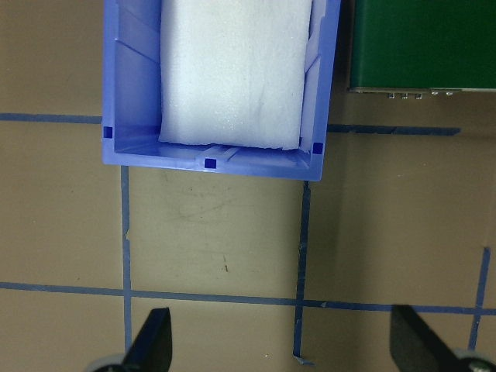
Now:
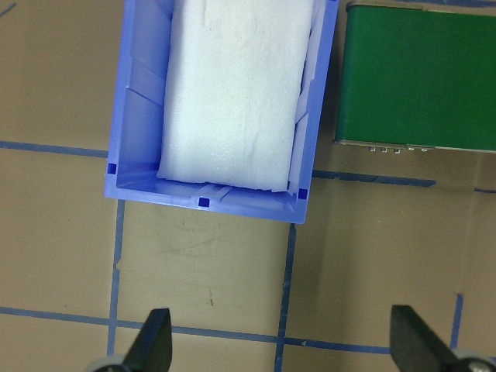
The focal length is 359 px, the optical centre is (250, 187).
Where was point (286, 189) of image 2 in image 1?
[298, 146]
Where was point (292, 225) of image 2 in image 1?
[306, 184]
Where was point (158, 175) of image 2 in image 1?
[160, 139]
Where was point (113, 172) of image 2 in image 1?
[110, 136]
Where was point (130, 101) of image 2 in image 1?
[121, 55]
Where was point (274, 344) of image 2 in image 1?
[293, 307]
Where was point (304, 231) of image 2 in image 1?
[319, 190]
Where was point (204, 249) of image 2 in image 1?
[214, 214]
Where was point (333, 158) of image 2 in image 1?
[348, 109]
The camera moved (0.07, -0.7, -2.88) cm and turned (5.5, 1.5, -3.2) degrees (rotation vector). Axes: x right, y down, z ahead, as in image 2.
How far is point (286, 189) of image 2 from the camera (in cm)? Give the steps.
Same point in image 1: (298, 146)
Lens distortion: small
Without the rotation = (298, 146) rotated by (-5.5, -1.5, 3.2) degrees = (289, 183)
Parallax in y = 183 - 189 = -6 px, too small to triangulate
Depth ≈ 45.7 cm
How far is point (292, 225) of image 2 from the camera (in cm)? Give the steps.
Same point in image 1: (306, 184)
Lens distortion: small
Without the rotation = (306, 184) rotated by (-5.5, -1.5, 3.2) degrees = (296, 221)
Parallax in x = 296 - 292 = 4 px, too small to triangulate
Depth ≈ 49.3 cm
